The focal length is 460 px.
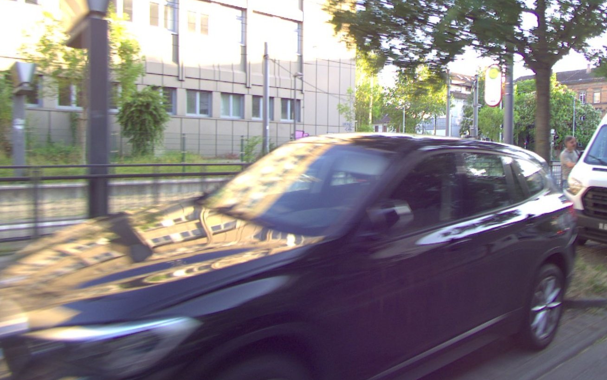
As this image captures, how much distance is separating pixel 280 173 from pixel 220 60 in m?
27.0

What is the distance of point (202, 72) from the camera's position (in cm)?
2765

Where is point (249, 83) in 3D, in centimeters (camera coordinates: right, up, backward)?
(-344, 655, -2949)

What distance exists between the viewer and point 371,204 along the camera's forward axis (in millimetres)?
3612

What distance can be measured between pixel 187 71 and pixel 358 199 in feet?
83.4

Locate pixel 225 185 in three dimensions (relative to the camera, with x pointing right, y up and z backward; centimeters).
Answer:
(-56, 4, -338)

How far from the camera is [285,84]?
31.1 meters

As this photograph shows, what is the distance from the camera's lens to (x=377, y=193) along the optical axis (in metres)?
3.71

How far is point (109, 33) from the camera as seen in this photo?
6.24m

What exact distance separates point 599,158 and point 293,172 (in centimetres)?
616

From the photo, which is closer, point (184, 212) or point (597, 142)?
point (184, 212)

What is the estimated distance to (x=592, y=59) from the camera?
5.95 m

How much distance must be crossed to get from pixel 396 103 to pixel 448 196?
65.9 m

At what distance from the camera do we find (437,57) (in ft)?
19.5

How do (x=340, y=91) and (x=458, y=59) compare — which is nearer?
(x=458, y=59)

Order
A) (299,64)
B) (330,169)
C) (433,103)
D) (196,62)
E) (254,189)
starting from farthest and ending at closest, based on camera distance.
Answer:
(433,103) > (299,64) > (196,62) > (254,189) > (330,169)

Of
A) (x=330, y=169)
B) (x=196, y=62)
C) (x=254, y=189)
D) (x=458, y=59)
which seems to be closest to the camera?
(x=330, y=169)

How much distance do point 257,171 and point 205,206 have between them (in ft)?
1.81

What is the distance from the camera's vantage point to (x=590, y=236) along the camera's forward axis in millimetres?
6538

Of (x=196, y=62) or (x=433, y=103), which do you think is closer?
(x=196, y=62)

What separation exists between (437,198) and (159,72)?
84.1 feet

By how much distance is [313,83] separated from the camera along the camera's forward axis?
3252 centimetres

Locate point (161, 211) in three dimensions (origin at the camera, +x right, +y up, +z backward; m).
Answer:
(-0.86, -0.12, -2.90)
